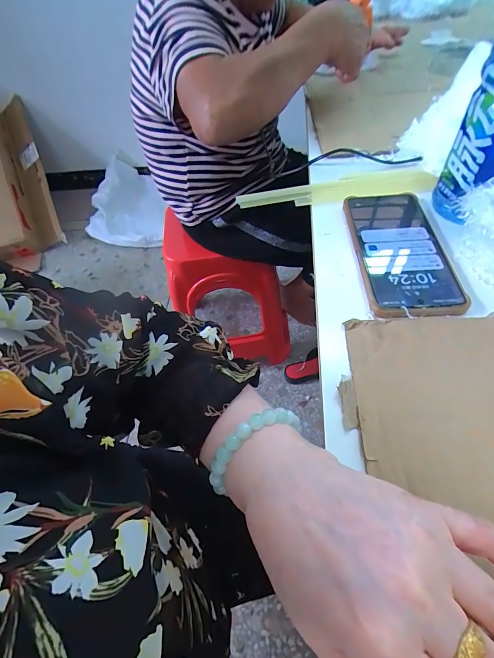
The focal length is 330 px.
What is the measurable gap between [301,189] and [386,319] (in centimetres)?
20.6

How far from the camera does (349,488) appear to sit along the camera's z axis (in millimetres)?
163

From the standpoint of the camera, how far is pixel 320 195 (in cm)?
39.8

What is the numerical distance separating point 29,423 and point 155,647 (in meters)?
0.138

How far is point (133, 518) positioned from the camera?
0.556 ft

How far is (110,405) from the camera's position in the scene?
21.5 cm

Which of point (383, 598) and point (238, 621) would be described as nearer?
point (383, 598)

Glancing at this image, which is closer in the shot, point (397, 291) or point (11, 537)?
point (11, 537)

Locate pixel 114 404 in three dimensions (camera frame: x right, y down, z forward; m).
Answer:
(-0.088, 0.050, 0.217)

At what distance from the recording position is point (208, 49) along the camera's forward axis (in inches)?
19.18

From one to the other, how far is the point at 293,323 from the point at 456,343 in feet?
3.460

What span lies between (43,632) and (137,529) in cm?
5.3

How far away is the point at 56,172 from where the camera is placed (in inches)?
83.58

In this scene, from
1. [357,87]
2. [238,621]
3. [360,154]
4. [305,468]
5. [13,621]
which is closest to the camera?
[13,621]

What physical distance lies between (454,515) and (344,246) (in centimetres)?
25.3

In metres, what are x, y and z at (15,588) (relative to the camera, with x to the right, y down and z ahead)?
(-0.083, 0.093, 0.117)

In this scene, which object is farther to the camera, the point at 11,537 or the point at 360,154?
the point at 360,154

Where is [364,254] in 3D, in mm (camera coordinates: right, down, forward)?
(115, -73, 319)

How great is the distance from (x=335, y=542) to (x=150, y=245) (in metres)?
1.729

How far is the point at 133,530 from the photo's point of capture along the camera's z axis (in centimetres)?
16.7

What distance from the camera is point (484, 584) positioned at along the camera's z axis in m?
0.139

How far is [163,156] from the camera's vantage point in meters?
0.704

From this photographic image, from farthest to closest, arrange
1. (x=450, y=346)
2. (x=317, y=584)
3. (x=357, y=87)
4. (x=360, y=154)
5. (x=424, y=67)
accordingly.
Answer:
(x=424, y=67), (x=357, y=87), (x=360, y=154), (x=450, y=346), (x=317, y=584)
